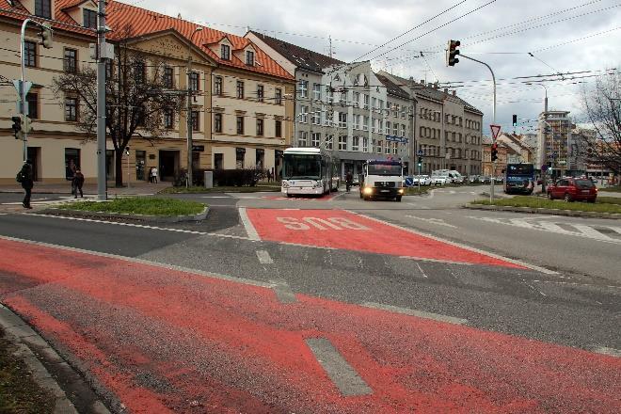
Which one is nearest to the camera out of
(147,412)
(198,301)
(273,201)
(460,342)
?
(147,412)

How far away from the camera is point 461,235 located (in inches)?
597

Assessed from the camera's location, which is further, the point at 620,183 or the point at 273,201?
the point at 620,183

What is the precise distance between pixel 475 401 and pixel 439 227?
13.5 meters

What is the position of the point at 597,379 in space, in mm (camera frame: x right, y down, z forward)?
(2403, 1443, 4660)

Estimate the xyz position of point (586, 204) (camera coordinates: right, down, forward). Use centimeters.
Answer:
(1390, -12, 2806)

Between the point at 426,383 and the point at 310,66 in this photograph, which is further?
the point at 310,66

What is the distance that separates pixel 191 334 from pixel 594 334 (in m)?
4.27

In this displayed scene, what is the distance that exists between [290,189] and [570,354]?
28845 mm

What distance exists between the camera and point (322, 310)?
22.3 ft

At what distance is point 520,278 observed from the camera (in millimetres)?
9117

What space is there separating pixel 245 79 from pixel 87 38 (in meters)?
18.2

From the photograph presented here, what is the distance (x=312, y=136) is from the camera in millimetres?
69750

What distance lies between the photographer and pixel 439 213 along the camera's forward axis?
24000 millimetres

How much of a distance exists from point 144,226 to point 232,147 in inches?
1721

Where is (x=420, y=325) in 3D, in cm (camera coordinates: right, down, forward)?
(122, 132, 621)

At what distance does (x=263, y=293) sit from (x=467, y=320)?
8.91ft

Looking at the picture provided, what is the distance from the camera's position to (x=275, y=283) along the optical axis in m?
8.26

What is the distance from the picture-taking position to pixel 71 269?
905 centimetres

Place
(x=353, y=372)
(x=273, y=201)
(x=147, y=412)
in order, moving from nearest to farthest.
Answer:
(x=147, y=412) < (x=353, y=372) < (x=273, y=201)

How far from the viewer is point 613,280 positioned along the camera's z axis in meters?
9.09

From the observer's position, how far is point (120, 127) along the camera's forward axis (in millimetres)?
39500

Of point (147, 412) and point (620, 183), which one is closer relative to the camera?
point (147, 412)
